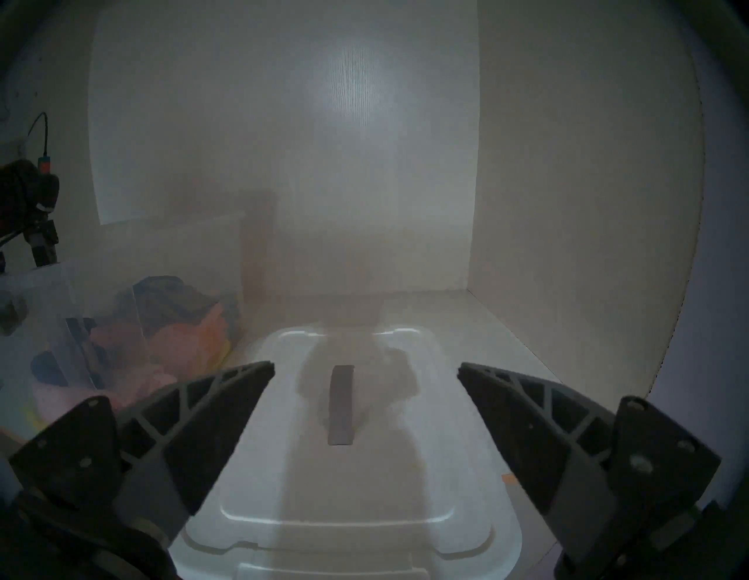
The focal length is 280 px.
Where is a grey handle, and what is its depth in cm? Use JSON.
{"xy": [339, 404], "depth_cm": 30.3}
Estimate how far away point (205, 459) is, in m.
0.07
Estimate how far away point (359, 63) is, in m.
0.56
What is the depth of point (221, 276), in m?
0.42
